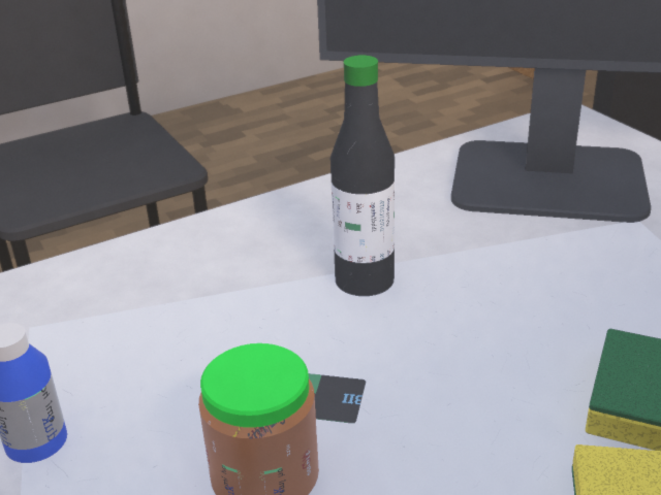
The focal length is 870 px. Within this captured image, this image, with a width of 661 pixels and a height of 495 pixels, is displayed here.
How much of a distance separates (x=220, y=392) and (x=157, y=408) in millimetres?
158

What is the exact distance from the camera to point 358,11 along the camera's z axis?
0.97m

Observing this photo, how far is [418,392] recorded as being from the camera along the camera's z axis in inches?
29.13

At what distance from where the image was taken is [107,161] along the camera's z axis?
6.205 feet

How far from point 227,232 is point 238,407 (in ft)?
1.35

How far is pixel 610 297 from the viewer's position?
844 mm

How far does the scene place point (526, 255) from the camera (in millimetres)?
911

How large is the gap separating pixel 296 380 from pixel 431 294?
0.934 feet

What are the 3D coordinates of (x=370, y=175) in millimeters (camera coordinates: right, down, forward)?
(36, -65, 788)

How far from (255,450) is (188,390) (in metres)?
0.17

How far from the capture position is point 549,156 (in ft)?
3.38

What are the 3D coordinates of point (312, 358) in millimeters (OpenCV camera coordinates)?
(-16, 100, 782)

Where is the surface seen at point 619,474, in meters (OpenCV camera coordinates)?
(0.205, 0.162, 0.622)

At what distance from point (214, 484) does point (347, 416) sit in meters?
0.13

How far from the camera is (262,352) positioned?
2.075 feet

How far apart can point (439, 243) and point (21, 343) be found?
18.06 inches

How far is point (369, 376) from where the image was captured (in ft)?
2.49

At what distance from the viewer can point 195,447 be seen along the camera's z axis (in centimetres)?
69.5
